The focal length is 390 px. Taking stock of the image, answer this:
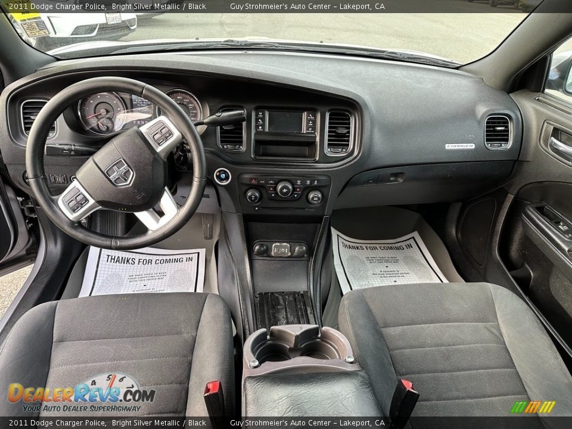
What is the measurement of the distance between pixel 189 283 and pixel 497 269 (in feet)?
4.75

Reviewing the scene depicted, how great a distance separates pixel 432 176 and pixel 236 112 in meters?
0.91

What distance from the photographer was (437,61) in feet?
5.93

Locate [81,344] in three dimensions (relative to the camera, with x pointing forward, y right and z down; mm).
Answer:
(1123, -593, 377)

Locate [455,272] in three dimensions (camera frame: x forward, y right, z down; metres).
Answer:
(2.05, 0.90, 0.31)

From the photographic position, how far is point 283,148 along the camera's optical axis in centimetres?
151

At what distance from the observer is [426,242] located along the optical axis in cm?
224

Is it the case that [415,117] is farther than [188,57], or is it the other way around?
[415,117]

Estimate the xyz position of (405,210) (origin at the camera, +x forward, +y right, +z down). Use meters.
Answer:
(2.32, 0.72, -0.03)

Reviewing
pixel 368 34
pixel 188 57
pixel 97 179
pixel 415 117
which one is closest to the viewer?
pixel 97 179

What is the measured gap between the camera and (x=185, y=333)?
46.3 inches

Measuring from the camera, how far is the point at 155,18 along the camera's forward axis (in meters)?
1.68

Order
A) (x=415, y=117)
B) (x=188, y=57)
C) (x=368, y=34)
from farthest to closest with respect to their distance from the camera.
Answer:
(x=368, y=34)
(x=415, y=117)
(x=188, y=57)

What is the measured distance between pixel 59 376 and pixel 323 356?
712 mm

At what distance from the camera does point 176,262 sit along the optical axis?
1.95m

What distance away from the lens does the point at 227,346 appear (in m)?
1.14

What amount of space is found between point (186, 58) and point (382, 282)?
135cm

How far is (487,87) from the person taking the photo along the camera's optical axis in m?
1.70

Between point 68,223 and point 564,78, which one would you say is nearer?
point 68,223

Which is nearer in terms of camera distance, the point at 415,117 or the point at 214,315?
the point at 214,315

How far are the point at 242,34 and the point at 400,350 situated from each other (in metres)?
1.44

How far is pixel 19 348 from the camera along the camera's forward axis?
3.49 feet

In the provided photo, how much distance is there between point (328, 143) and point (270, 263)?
59cm
